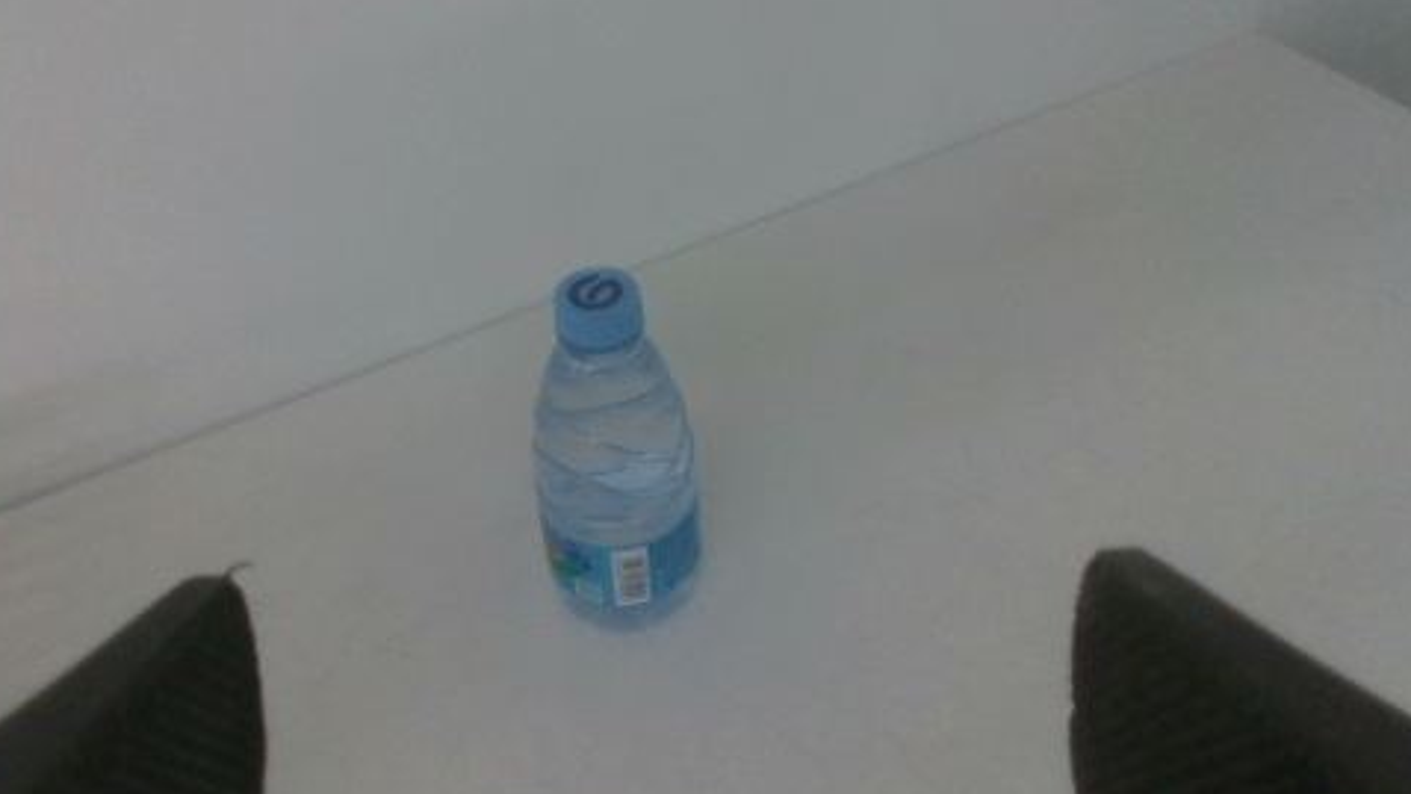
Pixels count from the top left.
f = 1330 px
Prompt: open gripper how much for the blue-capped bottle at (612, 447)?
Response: I'd say 6.0 cm.

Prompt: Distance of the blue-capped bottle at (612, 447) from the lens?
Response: 49.2 cm.

